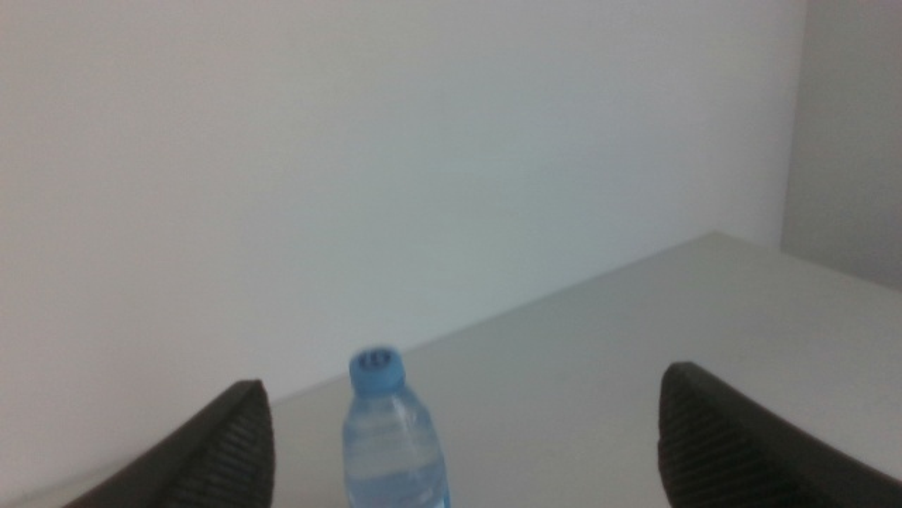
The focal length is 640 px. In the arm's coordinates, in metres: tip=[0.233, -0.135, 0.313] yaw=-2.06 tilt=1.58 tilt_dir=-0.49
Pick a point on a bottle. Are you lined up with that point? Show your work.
Bottle: at (396, 479)
Where the gripper would land if it went straight down: below the image
Gap right in the image ≈ -0.052 m
Gap up in the image ≈ 0.208 m
Image right, in the arm's axes = (cos(yaw), sin(yaw)) = (cos(-2.06), sin(-2.06)) = (-0.470, -0.883)
Image up, in the arm's axes = (-sin(yaw), cos(yaw)) = (0.883, -0.470)
Move = gap right × image right + gap up × image up = -0.052 × (-0.470, -0.883) + 0.208 × (0.883, -0.470) = (0.208, -0.052) m
Goal = tip + move = (0.233, -0.135) + (0.208, -0.052) = (0.441, -0.187) m
Distance to move = √(0.208² + (-0.052)²) = 0.214 m
Lined up (within 0.02 m)? 0.214 ≥ 0.02, so no
